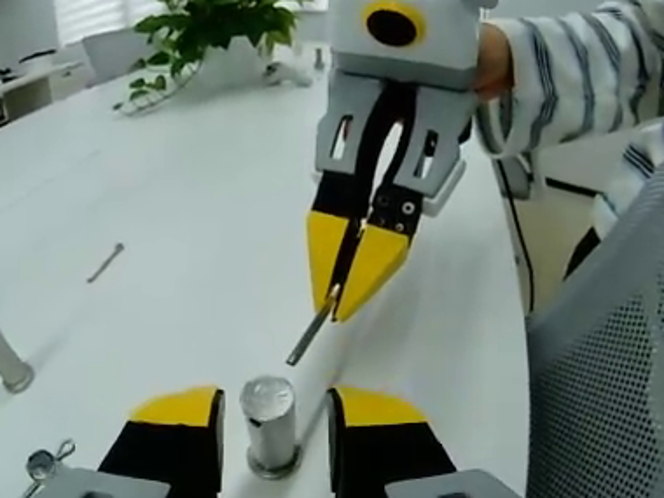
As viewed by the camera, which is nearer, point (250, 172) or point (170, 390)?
point (170, 390)

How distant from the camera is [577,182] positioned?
214.7cm

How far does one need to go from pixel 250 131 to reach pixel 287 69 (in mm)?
366

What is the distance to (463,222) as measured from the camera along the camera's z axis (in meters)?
0.347

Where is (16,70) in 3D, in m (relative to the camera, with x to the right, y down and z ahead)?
(-2.963, -1.722, 2.275)

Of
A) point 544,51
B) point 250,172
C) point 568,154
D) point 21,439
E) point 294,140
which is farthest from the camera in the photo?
point 568,154

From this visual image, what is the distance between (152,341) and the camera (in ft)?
0.701

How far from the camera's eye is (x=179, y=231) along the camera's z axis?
1.034ft

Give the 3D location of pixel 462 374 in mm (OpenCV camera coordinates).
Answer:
(82, 76, 209)

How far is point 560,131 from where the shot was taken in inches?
8.64

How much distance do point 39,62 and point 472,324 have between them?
153.82 inches

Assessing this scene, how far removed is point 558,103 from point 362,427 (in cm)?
23.5

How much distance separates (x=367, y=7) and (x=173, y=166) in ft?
1.205

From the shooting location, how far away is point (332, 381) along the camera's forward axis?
203 millimetres

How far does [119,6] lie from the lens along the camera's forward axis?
239.3cm

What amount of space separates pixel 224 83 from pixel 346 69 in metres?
0.717

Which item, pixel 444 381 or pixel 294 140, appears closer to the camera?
pixel 444 381

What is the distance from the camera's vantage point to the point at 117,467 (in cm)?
5.8

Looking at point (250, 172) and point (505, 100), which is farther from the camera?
point (250, 172)

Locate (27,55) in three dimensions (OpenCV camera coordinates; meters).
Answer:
(-3.693, -2.428, 2.950)

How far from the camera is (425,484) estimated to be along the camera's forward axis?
0.061 metres

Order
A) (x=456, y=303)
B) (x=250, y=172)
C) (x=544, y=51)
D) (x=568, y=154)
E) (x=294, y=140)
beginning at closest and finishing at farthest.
(x=544, y=51)
(x=456, y=303)
(x=250, y=172)
(x=294, y=140)
(x=568, y=154)

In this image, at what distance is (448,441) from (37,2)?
502.4 centimetres
